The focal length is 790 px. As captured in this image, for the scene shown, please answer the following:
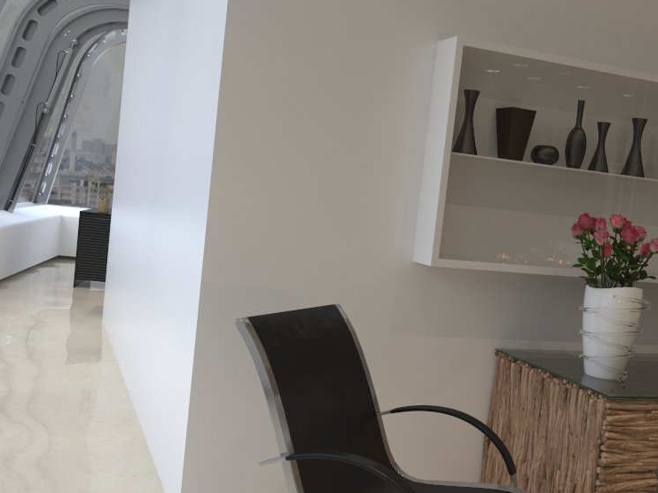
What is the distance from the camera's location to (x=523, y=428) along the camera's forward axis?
3.26m

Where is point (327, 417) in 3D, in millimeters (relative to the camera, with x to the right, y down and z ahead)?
(-4, 559, 2577)

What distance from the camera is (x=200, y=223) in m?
3.12

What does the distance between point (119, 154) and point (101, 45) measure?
176 inches

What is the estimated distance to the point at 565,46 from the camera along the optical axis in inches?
137

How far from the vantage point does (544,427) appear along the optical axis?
10.3 feet

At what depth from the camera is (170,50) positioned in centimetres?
429

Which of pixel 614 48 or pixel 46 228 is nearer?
pixel 614 48

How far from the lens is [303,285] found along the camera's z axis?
125 inches

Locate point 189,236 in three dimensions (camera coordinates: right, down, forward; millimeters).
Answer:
(-591, -43, 3339)

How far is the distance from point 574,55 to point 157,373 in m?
2.47

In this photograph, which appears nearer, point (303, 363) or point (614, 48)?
point (303, 363)

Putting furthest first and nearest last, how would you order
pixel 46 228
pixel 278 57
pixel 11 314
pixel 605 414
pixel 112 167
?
pixel 112 167, pixel 46 228, pixel 11 314, pixel 278 57, pixel 605 414

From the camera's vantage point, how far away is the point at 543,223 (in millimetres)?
3335

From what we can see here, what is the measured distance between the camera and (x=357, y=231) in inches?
127

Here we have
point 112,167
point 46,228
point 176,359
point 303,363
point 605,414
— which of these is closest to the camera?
point 303,363

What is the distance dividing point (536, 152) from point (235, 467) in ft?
5.88

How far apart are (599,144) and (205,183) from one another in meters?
1.70

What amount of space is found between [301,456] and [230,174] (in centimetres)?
121

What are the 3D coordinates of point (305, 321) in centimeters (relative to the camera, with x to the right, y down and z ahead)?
(-8, 26, 270)

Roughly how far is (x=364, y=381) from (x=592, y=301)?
97cm

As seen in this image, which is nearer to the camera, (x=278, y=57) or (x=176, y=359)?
(x=278, y=57)

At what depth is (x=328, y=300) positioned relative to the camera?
3.22 m
